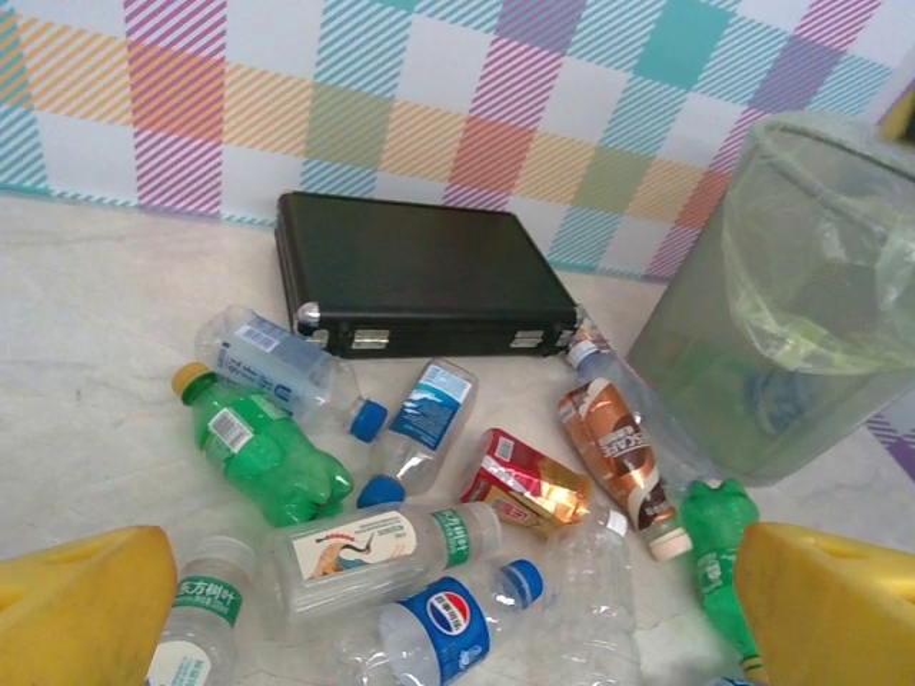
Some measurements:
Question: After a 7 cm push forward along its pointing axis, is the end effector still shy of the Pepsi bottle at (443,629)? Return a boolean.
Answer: True

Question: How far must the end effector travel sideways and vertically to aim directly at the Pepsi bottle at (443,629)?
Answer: The alignment correction needed for the Pepsi bottle at (443,629) in the end effector's frame is 0.3 cm to the left and 21.8 cm down.

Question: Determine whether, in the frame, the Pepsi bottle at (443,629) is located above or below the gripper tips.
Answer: In the frame, the Pepsi bottle at (443,629) is below the gripper tips.

